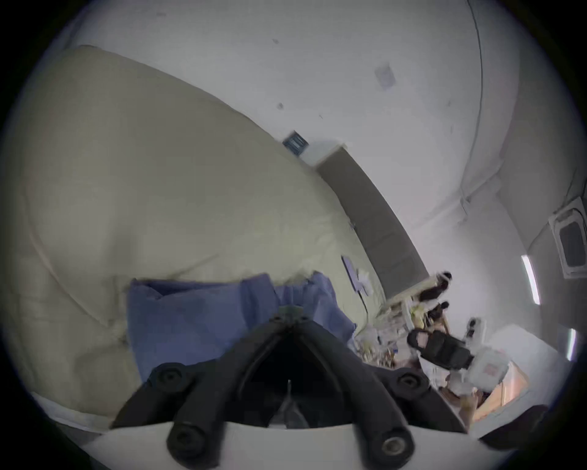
Prompt: What's the depth to point (221,130)? (Unit: millimeters) Roughly is fine.
Response: 534 mm.

Prompt: Please report the distance between the lens and point (305,110). (Unit: millimeters) Roughly is fine.
Response: About 979 mm from the camera.

Prompt: Which is nearer in depth, point (158,165) or point (412,149)?
Response: It's point (158,165).

Prompt: Estimate the camera's range to point (248,160). (Unit: millimeters) Roughly is fine.
Response: It's about 567 mm away.

Prompt: For this image, determine the depth of point (370,174). (Unit: millimeters) Roughly is fine.
Response: That's 1736 mm.

Prompt: Compute the norm of the vector from point (221,130) to point (248,160). (Unit: millimeters) Roughly is fine.
Response: Best guess: 169 mm.

Prompt: In this picture, how far from the camera is point (330,106)? (Unit: millimeters) Roughly is fine.
Response: Close to 984 mm.

